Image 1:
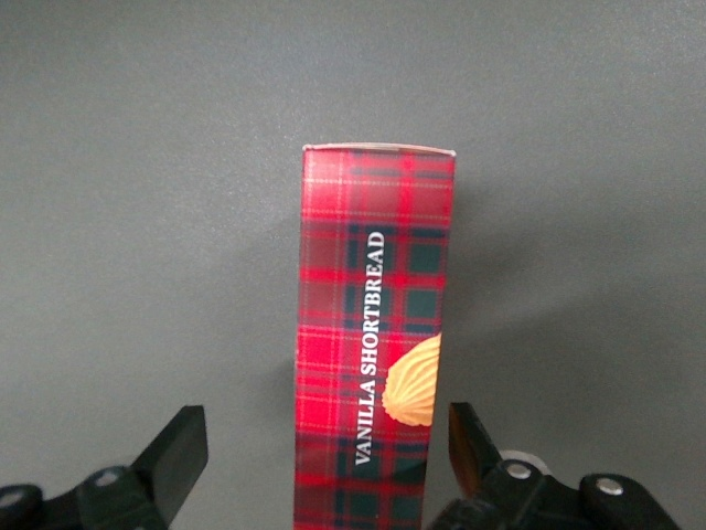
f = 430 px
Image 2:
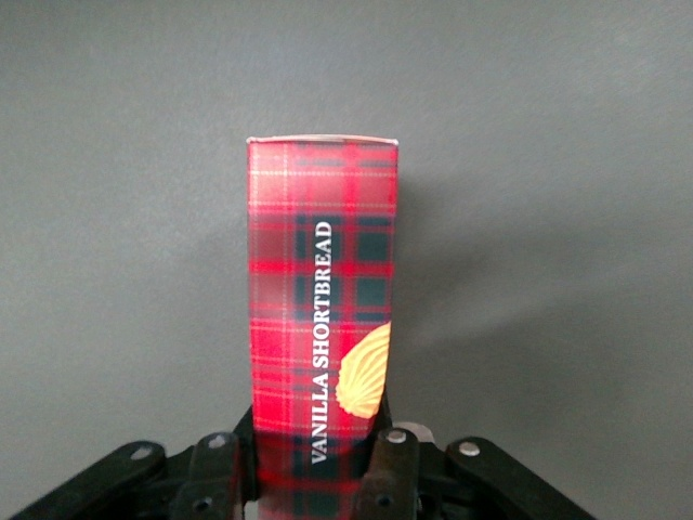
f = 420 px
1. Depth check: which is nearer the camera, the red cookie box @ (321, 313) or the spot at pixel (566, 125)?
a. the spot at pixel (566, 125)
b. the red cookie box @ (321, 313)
b
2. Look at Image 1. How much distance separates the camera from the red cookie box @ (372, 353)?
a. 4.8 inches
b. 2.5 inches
a
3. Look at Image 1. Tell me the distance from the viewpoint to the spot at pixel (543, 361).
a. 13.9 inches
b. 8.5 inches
b
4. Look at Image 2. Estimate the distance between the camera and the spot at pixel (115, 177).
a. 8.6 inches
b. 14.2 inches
a
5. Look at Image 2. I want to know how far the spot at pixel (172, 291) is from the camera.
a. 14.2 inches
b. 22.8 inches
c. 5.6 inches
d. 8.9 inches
d
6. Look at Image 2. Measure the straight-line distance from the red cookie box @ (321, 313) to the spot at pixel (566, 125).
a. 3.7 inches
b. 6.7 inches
b
